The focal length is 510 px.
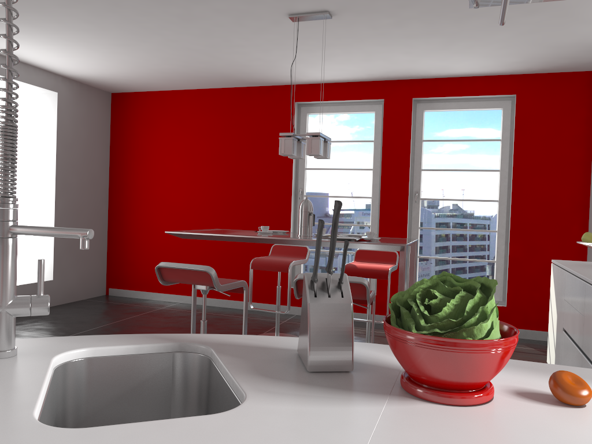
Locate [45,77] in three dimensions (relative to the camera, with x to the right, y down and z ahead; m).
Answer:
(-2.72, -1.57, 5.55)

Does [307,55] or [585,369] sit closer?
[585,369]

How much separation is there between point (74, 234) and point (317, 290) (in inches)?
18.4

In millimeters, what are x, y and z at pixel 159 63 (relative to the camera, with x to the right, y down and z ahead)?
(-1371, -1585, 5140)

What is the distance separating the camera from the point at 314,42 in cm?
431

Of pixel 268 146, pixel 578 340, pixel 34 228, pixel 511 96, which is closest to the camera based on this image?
pixel 34 228

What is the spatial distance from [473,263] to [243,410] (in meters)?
4.93

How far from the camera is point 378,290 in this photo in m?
5.51

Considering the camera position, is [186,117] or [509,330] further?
[186,117]

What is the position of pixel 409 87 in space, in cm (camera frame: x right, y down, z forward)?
(119, -142, 538)

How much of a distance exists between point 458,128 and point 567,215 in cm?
136

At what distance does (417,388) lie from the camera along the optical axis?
857 millimetres

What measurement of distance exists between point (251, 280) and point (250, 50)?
206 cm

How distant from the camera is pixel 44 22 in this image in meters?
4.07

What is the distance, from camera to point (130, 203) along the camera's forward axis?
6.50 metres

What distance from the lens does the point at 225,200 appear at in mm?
6075

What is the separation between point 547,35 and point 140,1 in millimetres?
3053

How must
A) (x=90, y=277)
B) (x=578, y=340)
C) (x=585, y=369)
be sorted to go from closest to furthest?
(x=585, y=369)
(x=578, y=340)
(x=90, y=277)

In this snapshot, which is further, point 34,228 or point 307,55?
point 307,55

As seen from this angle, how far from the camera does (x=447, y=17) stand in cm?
365

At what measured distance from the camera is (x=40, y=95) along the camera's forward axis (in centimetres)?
581

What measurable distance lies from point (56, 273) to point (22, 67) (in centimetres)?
224

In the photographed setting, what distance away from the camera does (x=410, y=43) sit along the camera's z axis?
13.9 ft
